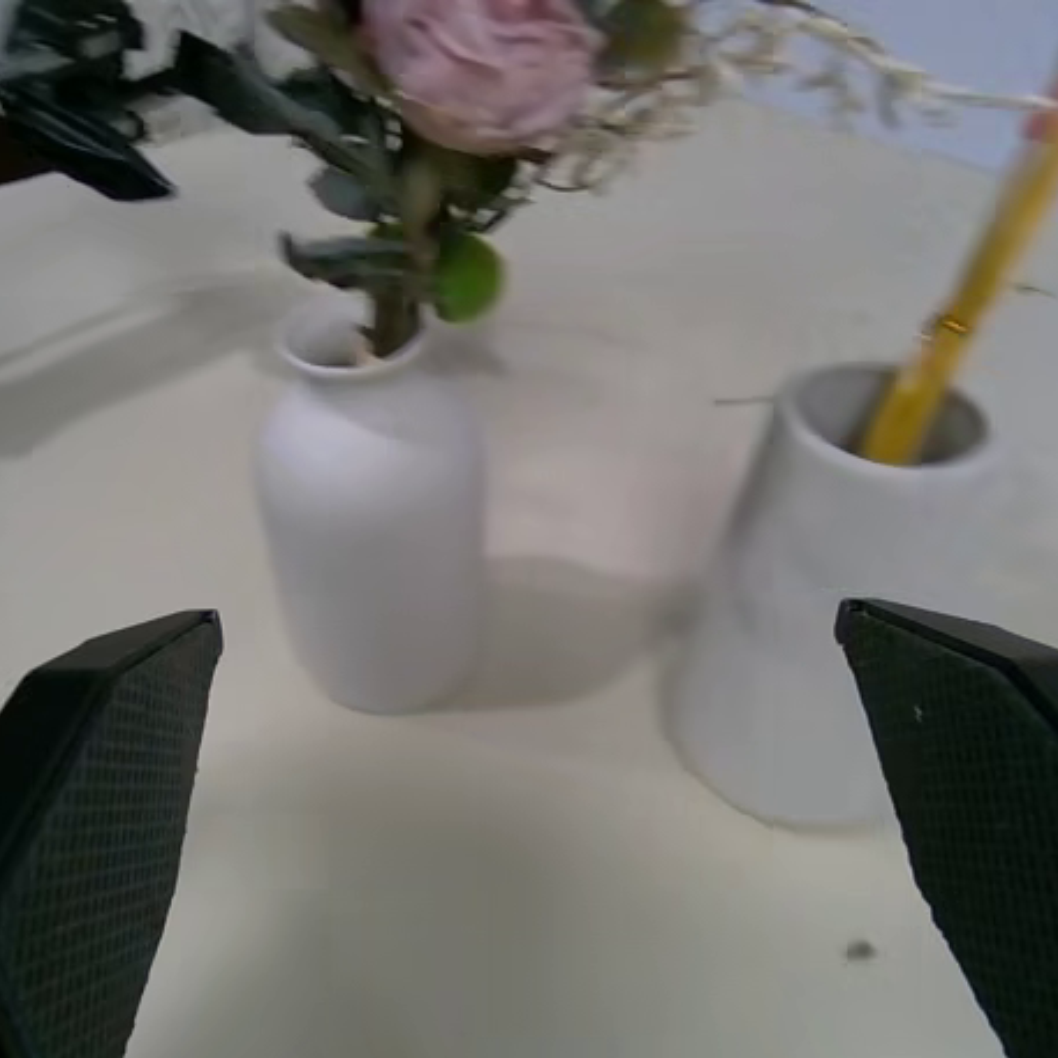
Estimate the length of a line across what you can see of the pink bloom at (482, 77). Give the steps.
Actual span ≈ 4.1 cm
Edge pixels: (387, 77), (591, 77)
Span in the image = 591 - 387 = 204 px
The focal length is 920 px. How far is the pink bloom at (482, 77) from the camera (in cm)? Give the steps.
Depth = focal length · actual span / span in the image = 920 · 4.1 / 204 = 18.5 cm
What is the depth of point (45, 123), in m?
0.327
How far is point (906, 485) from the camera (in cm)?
21.9
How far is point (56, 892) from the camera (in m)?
0.062
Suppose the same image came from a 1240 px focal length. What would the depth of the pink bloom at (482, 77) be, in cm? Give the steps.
Depth = focal length · actual span / span in the image = 1240 · 4.1 / 204 = 24.9 cm
